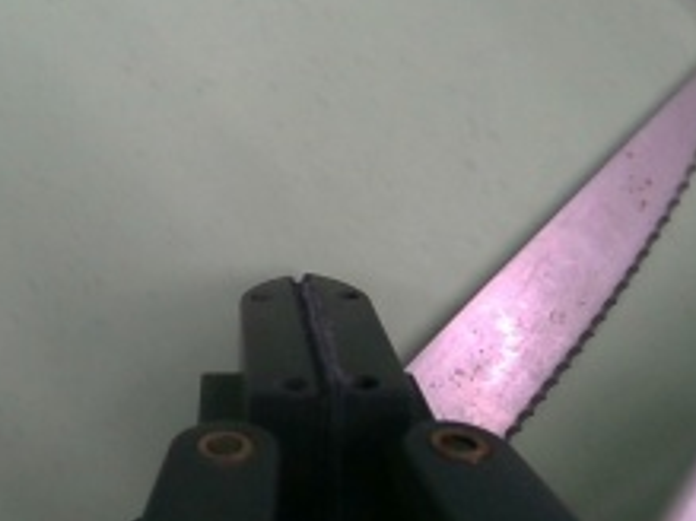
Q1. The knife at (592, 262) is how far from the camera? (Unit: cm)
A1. 11.4 cm.

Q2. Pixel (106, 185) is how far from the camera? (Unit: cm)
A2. 10.9 cm.

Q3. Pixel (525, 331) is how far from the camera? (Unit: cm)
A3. 11.2 cm.

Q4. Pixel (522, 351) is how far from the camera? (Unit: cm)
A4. 11.1 cm.

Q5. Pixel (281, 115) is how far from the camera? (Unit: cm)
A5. 11.2 cm.

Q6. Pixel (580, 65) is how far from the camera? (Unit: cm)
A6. 11.7 cm.

